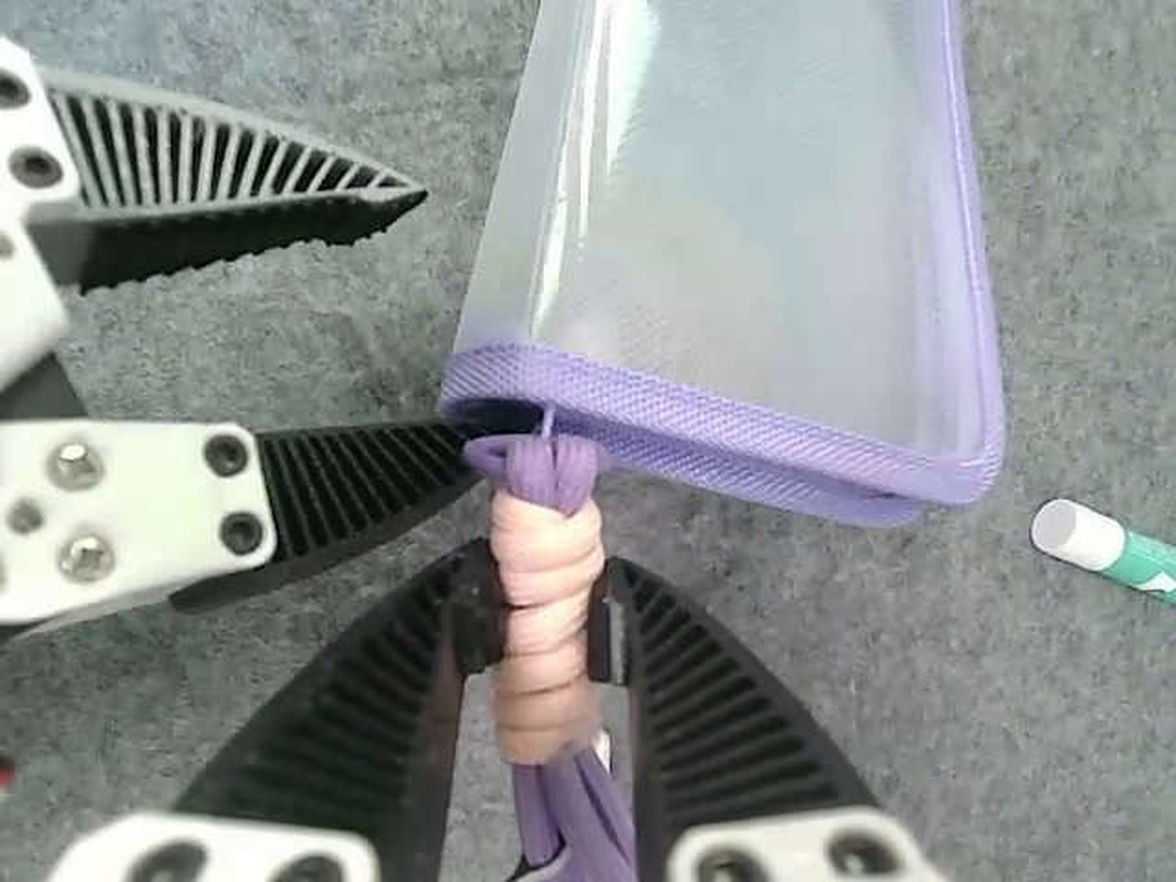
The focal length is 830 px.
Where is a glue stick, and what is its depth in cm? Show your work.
Pixel: (1072, 533)
Edges: (1100, 571), (1119, 523)
Size in pixels = sqrt((1119 - 1100)^2 + (571 - 523)^2) = 52 px
Real size ≈ 1.8 cm
Depth = focal length * real size / size in pixels = 830 * 1.8 / 52 = 28.7 cm
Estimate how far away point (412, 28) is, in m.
0.239
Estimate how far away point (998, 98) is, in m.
0.273
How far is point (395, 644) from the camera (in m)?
0.097
